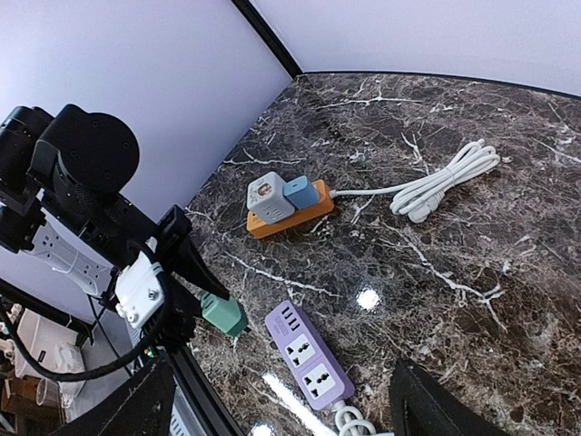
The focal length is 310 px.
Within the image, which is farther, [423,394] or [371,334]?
[371,334]

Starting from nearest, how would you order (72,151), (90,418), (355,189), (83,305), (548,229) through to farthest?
(90,418) → (72,151) → (548,229) → (355,189) → (83,305)

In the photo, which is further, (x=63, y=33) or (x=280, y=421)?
(x=63, y=33)

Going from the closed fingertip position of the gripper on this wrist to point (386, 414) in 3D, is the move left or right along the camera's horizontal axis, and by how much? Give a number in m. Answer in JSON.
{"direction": "right", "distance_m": 0.117}

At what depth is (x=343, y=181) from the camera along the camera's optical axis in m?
0.53

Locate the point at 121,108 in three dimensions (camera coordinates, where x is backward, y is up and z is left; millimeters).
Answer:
(-665, 272, 395)

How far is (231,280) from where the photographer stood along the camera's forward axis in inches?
21.87

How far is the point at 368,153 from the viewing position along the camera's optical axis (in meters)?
0.53

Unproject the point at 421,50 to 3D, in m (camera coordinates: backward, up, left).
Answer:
(-0.533, 0.347, -0.288)

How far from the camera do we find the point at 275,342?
42.9 cm

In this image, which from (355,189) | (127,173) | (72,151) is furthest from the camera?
(355,189)

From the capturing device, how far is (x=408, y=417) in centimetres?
7.9

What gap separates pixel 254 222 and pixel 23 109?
0.41 m

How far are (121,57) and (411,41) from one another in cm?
66.5

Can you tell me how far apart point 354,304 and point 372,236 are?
0.337 ft

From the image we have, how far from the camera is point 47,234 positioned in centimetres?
40.8

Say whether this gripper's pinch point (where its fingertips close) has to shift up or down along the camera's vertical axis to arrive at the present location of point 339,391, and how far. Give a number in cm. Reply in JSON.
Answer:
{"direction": "down", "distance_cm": 14.1}

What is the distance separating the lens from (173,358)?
52.6cm

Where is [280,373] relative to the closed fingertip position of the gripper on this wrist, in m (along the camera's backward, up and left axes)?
(-0.303, -0.162, 0.003)

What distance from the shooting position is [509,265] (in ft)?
0.97

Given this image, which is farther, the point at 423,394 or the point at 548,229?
the point at 548,229

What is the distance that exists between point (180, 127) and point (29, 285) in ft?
1.99

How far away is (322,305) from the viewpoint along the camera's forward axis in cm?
42.0

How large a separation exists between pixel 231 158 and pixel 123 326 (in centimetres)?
52.1

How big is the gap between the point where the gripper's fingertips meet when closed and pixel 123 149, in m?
0.17

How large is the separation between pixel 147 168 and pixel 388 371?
2.346 ft

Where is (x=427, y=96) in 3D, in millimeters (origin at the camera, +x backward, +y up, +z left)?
(-515, 232, -275)
